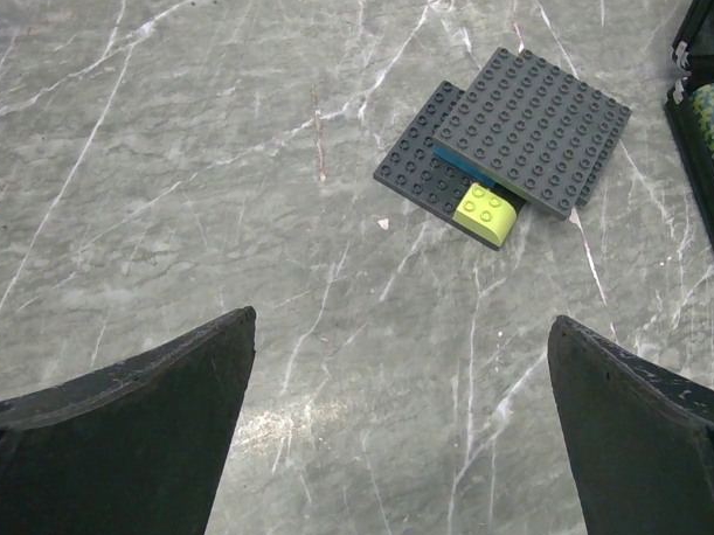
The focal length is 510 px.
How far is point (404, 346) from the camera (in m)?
0.404
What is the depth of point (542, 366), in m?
0.415
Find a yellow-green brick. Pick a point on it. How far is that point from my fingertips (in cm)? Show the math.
Where the fingertips would meet: pixel (399, 323), depth ≈ 14.9 cm
Yellow-green brick: pixel (485, 214), depth ≈ 42.2 cm
Forward = object depth - fingertip depth = 42.2 - 14.9 = 27.3 cm
Right of the fingertips ≈ 6.0 cm
Down from the fingertips ≈ -5.9 cm
Distance = sqrt(forward^2 + right^2 + down^2) = sqrt(27.3^2 + 6.0^2 + (-5.9)^2) = 28.6 cm
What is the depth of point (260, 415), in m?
0.371
